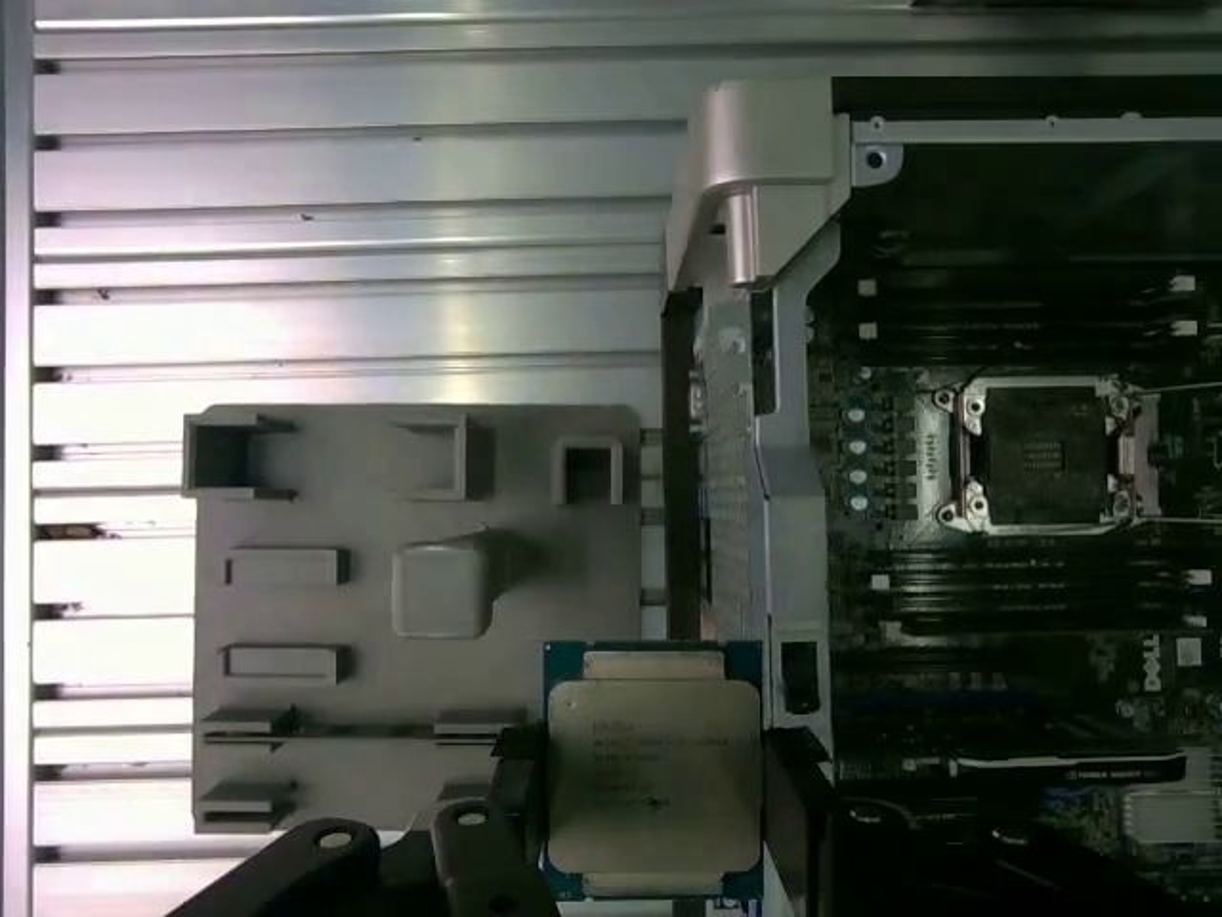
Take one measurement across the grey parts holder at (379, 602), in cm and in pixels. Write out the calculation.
True span ≈ 21.7 cm
Edges: (196, 619), (639, 610)
Span in the image = √((639 - 196)² + (619 - 610)²) = 443 px
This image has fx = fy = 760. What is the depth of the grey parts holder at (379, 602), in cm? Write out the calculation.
Depth = focal length · true span / span in the image = 760 · 21.7 / 443 = 37.2 cm
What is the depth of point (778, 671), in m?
0.207
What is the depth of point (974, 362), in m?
0.359
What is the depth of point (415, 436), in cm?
37.1
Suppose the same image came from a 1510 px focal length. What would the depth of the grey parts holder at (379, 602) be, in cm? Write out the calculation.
Depth = focal length · true span / span in the image = 1510 · 21.7 / 443 = 74.0 cm
